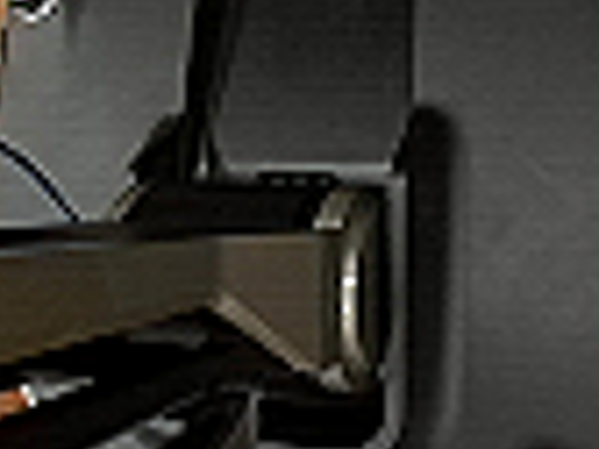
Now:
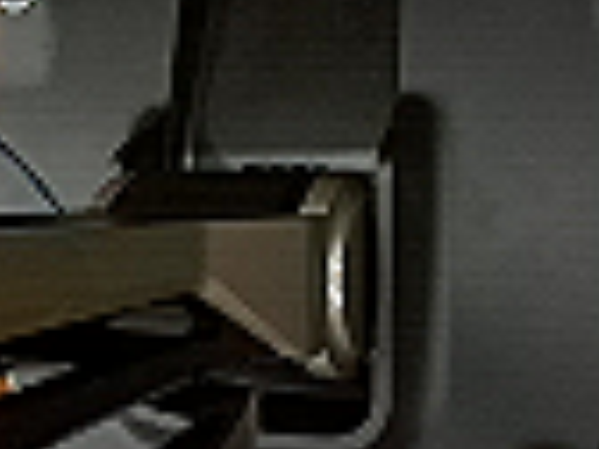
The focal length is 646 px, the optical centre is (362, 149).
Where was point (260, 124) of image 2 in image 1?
[274, 132]
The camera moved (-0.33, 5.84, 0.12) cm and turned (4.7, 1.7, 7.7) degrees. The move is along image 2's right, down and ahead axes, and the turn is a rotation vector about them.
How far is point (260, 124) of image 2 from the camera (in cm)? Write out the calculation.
In image 1: (274, 132)
Lens distortion: small
Without the rotation = (274, 132) rotated by (-4.7, -1.7, -7.7) degrees = (256, 198)
Parallax in y = 198 − 124 = 74 px
Pixels from centre = 198 − 149 = 49 px
Depth = (focal length × move down − pixels from centre × move ahead) ÷ parallax = (646 × 5.84 − 49 × 0.12) ÷ 74 = (3772.64 − 5.88) ÷ 74 = 3766.76 ÷ 74 = 50.9 cm
